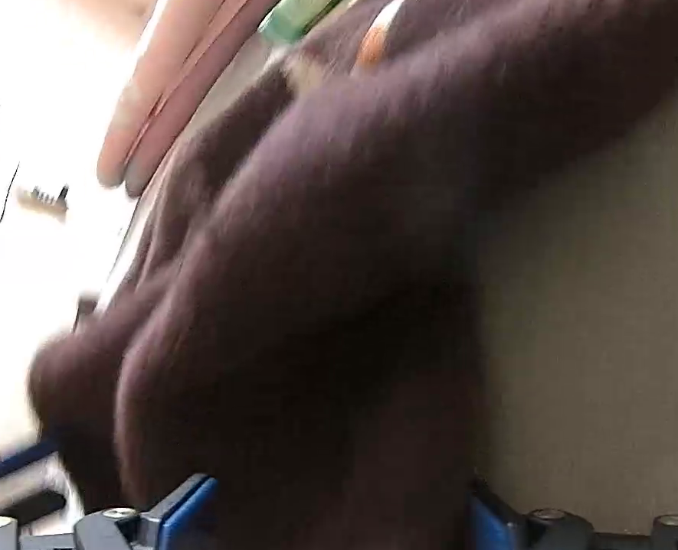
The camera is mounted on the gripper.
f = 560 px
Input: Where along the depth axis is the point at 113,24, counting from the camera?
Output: 238.8 cm
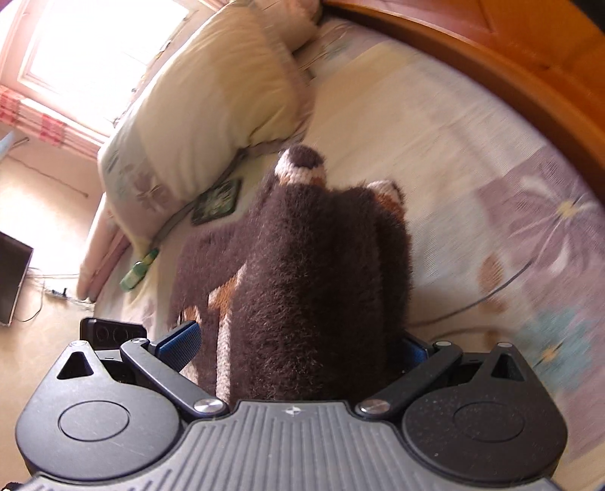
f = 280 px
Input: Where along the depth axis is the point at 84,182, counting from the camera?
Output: 222.9 cm
